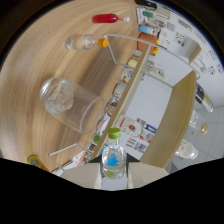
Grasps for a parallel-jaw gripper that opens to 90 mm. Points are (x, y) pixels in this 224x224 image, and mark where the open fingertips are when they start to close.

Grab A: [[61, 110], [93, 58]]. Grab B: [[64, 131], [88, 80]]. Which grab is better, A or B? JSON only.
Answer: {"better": "B", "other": "slips"}

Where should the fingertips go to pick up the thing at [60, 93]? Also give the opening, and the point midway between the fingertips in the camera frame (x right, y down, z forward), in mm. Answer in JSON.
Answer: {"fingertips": [[66, 131], [91, 85]], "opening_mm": 84, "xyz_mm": [-54, -7, 130]}

